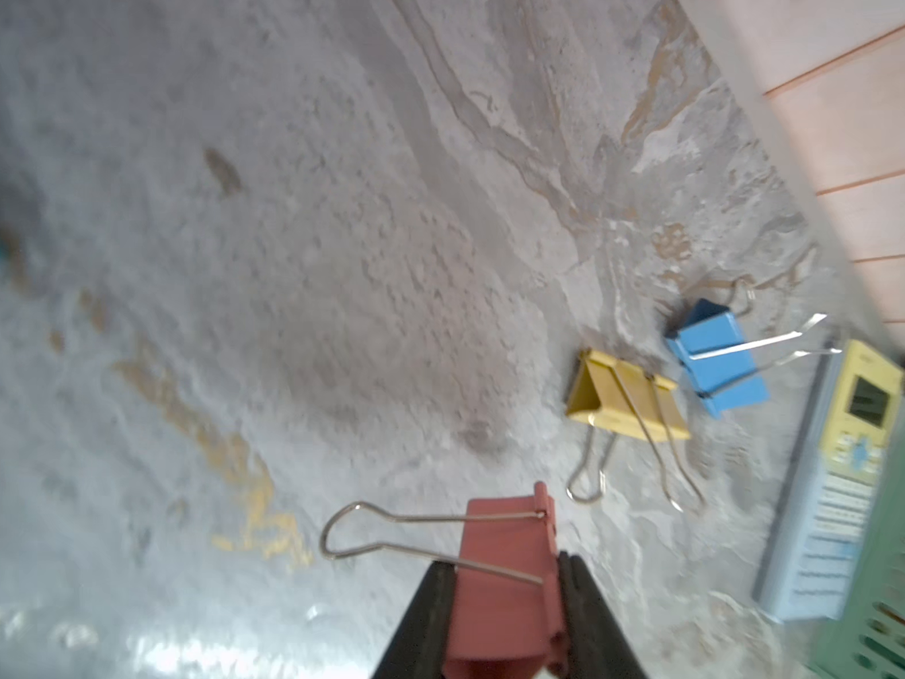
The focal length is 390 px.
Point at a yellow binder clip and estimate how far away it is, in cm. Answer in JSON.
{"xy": [619, 398], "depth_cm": 14.5}
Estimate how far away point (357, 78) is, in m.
0.109
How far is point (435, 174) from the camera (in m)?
0.121
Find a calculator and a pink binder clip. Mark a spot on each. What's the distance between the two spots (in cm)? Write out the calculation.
Calculator: at (814, 543), depth ≈ 22.5 cm
Pink binder clip: at (508, 629), depth ≈ 7.5 cm
Gap across the image ≈ 18.9 cm
Depth gap = 22.5 − 7.5 = 15.0 cm
Total distance = √(gap across the image² + depth gap²) = √(18.9² + 15.0²) = 24.1 cm
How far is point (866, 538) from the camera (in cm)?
28.8
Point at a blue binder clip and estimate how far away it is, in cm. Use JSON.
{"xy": [711, 348], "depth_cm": 16.8}
